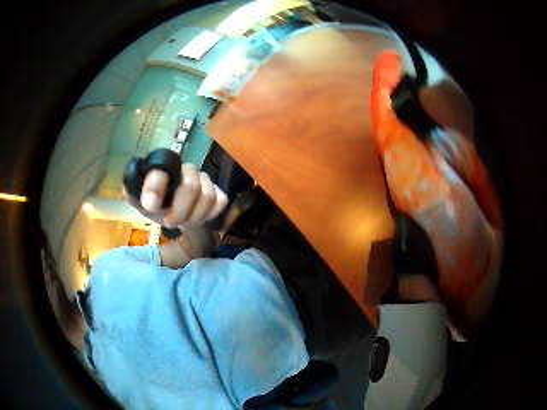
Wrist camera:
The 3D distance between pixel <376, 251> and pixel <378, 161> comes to 61 mm.
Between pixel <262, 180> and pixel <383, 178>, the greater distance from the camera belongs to pixel <262, 180>.
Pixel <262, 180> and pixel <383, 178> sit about 118 mm from each other.
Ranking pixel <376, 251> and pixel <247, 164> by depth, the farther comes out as pixel <247, 164>.
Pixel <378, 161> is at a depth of 65 mm.
